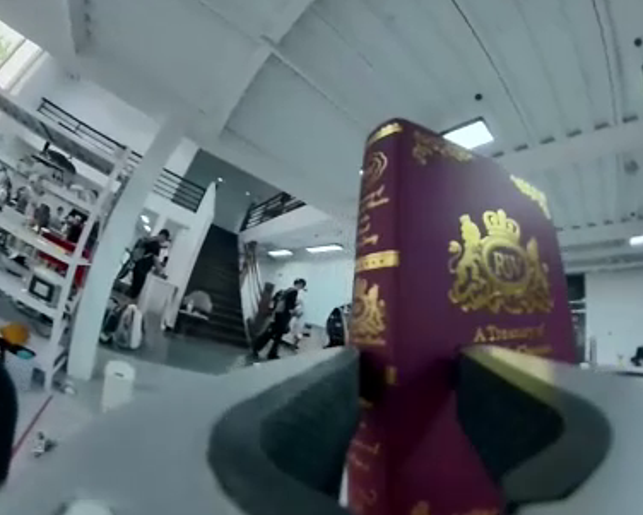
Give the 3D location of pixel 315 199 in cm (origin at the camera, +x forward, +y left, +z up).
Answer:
(373.7, 10.4, 83.2)

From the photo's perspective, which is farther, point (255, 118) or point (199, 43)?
point (255, 118)

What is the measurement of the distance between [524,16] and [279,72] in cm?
188.9

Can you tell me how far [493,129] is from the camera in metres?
1.669

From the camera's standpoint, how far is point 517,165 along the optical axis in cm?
174.6

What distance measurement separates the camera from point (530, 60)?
0.989 m

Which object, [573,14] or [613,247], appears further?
[613,247]

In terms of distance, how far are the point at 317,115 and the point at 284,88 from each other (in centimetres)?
40.0

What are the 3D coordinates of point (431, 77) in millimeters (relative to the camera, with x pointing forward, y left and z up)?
(1474, -726, 1308)

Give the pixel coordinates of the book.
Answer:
[467, 269]

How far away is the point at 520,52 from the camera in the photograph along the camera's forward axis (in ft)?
3.212

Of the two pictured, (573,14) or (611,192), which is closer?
(573,14)

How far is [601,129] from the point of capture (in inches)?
42.75

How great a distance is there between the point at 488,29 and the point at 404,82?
73.5cm

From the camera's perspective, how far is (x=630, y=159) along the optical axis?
115.6 centimetres

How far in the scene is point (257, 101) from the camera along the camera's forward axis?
93.56 inches

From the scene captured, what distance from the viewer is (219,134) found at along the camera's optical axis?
2.858 metres

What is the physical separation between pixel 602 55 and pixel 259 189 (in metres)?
8.441
